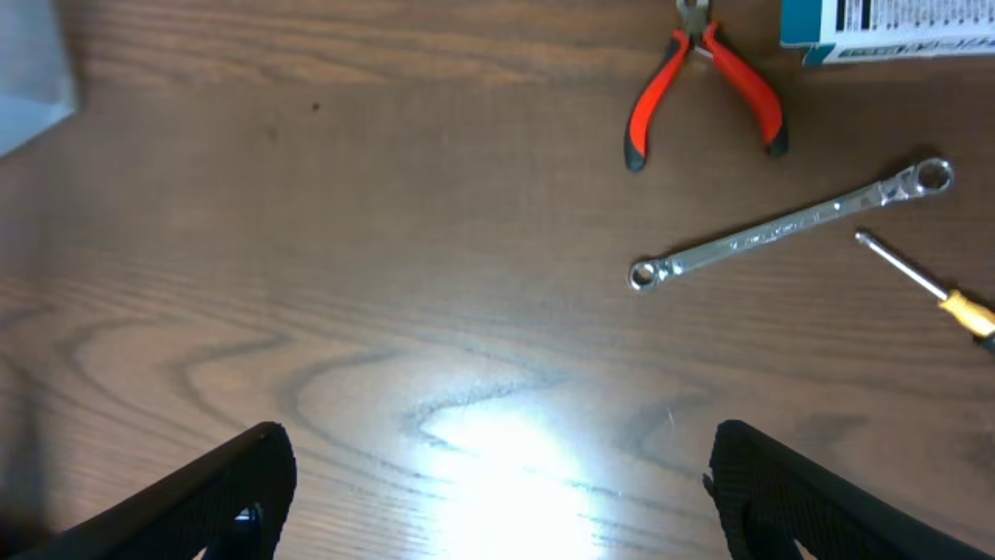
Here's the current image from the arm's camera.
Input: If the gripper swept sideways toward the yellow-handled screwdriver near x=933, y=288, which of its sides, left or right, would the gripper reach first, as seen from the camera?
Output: Left
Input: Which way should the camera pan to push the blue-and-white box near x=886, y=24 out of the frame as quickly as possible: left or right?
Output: Left
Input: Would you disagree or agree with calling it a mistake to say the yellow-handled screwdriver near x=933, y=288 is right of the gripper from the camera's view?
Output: Disagree
